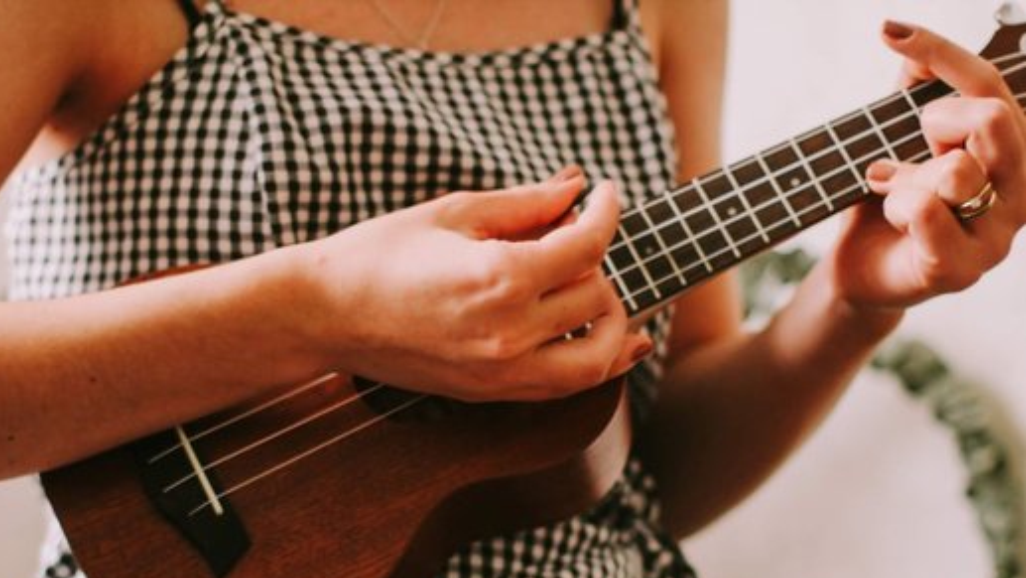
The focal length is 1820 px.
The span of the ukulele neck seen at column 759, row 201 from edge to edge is 0.040 metres.
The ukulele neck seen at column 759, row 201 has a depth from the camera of 0.813 metres.
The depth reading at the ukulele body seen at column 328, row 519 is 0.757 metres.
